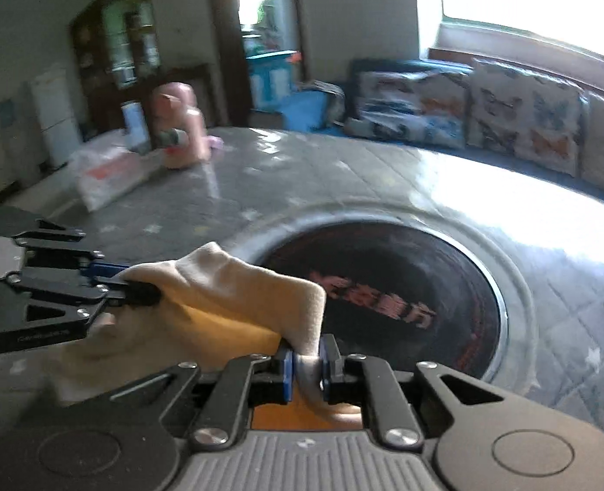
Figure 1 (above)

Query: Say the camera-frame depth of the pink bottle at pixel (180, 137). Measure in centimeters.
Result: 51.1 cm
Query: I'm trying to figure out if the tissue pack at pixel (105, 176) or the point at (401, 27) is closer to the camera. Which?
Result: The tissue pack at pixel (105, 176)
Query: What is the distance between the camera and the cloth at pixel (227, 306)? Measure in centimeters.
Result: 16.7 cm
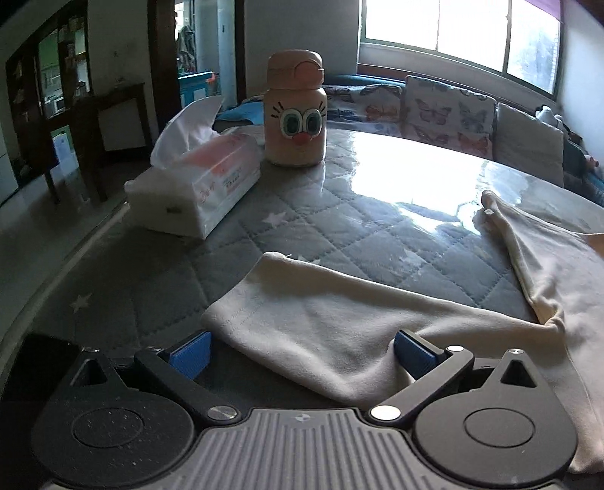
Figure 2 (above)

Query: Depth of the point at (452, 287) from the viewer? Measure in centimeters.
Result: 19.6 cm
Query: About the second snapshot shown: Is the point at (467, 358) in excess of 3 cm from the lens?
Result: Yes
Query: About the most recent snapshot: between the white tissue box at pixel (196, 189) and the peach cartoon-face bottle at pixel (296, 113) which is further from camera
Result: The peach cartoon-face bottle
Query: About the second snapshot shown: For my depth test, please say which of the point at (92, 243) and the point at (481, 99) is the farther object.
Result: The point at (481, 99)
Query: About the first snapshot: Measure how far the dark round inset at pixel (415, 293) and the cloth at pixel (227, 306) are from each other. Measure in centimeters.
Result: 17.0 cm
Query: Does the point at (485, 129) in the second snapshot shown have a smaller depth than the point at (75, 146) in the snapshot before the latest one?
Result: Yes
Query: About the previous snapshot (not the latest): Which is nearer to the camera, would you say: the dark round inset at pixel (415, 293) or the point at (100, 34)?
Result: The dark round inset at pixel (415, 293)
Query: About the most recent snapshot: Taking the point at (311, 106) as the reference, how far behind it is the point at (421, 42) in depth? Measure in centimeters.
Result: 147.1 cm
